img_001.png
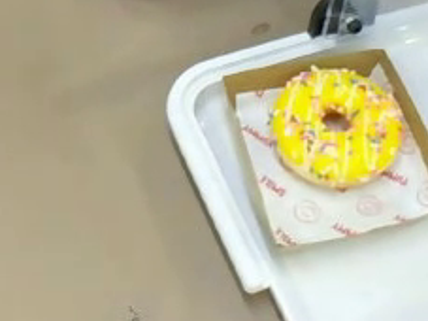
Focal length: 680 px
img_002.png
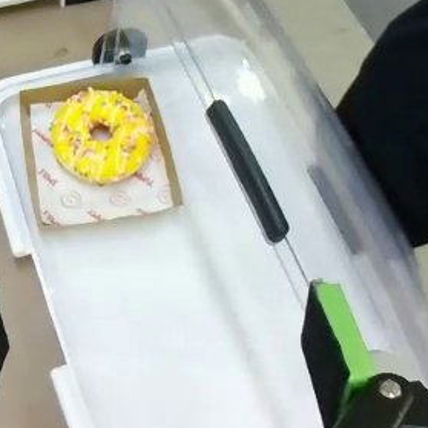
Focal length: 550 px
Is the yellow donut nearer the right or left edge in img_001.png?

right

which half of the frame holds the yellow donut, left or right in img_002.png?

left

